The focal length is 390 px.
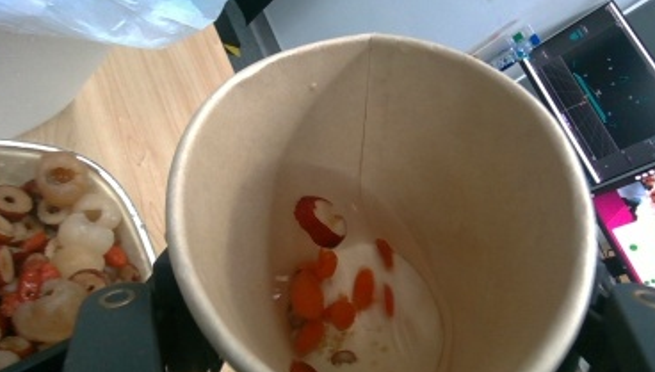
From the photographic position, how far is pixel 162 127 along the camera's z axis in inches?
15.94

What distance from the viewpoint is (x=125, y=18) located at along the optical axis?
0.554ft

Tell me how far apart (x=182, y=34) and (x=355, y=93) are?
151mm

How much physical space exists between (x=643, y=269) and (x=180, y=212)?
5.992 feet

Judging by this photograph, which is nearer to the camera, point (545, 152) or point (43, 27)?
point (545, 152)

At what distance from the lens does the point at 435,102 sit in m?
0.109

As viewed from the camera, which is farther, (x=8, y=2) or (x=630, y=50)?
(x=630, y=50)

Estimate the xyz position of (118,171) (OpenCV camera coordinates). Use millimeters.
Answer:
(-187, -13, 343)

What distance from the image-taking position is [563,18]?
4.680 ft

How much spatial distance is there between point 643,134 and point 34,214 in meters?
1.768

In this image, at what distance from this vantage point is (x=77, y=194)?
0.577 ft

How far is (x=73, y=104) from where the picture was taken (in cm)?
34.2

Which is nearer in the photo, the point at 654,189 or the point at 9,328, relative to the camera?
the point at 9,328

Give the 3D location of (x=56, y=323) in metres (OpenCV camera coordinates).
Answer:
(-0.095, 0.048, 0.133)

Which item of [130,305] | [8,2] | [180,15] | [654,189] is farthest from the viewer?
[654,189]

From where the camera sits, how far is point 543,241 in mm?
79

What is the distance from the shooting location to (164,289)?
0.236ft

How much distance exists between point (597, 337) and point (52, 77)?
0.309 meters

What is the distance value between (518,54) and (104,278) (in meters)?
1.609

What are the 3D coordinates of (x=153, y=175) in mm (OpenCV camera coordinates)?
(-166, -10, 369)

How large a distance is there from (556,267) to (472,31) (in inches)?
56.46

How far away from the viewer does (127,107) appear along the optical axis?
0.383 m

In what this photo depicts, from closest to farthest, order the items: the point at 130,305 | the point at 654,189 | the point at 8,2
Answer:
1. the point at 130,305
2. the point at 8,2
3. the point at 654,189
